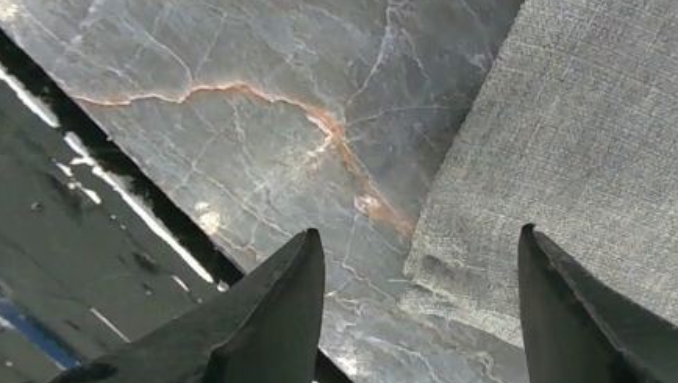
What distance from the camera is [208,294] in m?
0.197

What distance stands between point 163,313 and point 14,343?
0.157ft

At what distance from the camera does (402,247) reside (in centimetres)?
17.8

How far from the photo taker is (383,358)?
0.654 ft

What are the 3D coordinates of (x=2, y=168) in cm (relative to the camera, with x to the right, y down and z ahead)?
(-8.6, -0.6, 18.7)

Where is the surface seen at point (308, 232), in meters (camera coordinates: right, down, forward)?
(-0.006, 0.008, 0.146)

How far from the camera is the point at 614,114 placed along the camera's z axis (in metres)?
0.149

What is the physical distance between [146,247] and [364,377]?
73 mm

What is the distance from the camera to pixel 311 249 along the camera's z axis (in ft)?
0.443

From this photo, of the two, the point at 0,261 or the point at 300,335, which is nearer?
the point at 300,335

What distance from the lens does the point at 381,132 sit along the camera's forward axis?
0.163 metres

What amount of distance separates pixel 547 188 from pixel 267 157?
7.0 cm

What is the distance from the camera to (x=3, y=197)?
0.630 ft

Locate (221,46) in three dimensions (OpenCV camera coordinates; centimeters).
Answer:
(-2.6, -3.4, 15.9)

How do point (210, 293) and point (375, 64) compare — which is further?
point (210, 293)

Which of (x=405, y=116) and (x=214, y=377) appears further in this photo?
(x=405, y=116)

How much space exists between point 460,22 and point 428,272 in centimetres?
6.9

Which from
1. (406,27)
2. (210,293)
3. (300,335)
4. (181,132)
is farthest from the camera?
(210,293)

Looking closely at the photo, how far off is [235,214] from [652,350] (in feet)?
0.403

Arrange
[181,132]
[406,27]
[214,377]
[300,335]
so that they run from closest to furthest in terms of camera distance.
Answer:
[214,377]
[300,335]
[406,27]
[181,132]

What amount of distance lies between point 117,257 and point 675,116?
0.493 ft

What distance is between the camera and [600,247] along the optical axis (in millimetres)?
167

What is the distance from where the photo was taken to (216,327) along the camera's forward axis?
0.095 meters
